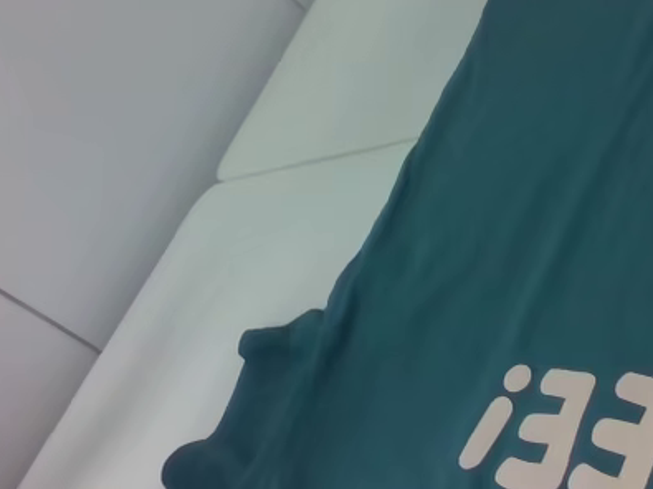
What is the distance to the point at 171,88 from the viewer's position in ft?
3.14

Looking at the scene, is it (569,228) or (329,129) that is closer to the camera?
(569,228)

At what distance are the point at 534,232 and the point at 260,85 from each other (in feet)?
1.84

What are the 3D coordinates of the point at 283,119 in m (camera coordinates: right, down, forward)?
(-0.038, -0.111, 0.887)

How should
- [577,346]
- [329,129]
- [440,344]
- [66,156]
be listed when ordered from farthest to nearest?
[66,156], [329,129], [440,344], [577,346]

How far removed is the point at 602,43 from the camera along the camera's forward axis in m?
0.54

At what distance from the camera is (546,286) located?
1.527 feet

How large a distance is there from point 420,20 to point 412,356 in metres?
0.35

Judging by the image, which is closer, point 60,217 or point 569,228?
point 569,228

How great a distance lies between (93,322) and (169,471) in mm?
345

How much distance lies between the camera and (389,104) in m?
0.73

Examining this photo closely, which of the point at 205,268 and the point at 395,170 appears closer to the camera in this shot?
the point at 395,170

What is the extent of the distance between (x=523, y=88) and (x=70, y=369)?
1.737 feet

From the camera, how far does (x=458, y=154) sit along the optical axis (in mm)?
593

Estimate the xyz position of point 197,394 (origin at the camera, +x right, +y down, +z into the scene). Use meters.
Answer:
(-0.087, 0.102, 0.698)

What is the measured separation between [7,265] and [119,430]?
21.1 centimetres

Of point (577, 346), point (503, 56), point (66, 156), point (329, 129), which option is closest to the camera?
point (577, 346)

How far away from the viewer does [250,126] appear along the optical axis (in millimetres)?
943

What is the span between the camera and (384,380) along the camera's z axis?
52.2cm

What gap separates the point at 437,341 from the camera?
0.51 metres

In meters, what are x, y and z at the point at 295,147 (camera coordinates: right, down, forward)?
(-0.026, -0.080, 0.826)

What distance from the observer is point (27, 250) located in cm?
89.9

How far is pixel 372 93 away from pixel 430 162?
172mm
